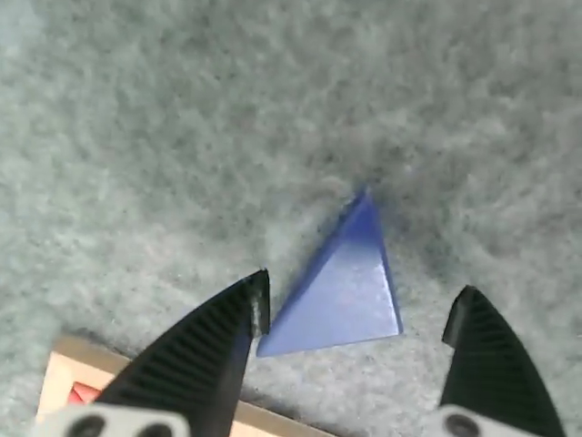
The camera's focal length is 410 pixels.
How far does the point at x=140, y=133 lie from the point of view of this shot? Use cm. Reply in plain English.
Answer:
The point at x=140, y=133 lies at roughly 11.8 cm from the camera.
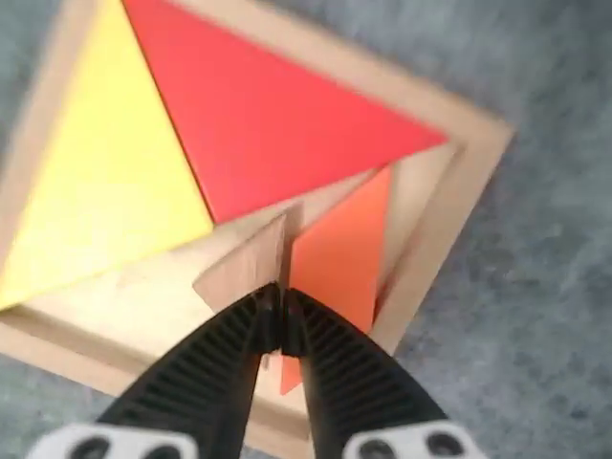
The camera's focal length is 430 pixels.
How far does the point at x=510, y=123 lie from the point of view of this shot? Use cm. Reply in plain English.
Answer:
The point at x=510, y=123 lies at roughly 12.8 cm from the camera.
